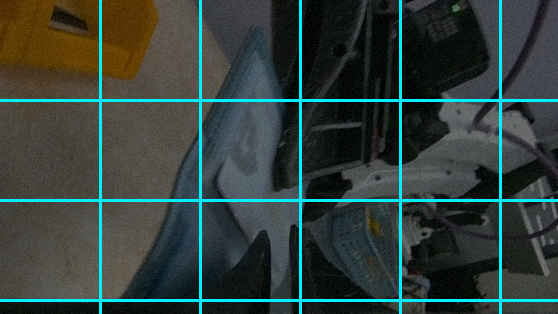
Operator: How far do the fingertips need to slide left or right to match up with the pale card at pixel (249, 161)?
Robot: 1.3 centimeters to the left
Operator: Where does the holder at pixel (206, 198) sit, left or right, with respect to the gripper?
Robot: left
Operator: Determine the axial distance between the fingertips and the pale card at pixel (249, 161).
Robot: 2.2 centimeters
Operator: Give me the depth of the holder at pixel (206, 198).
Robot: 12.2 centimeters
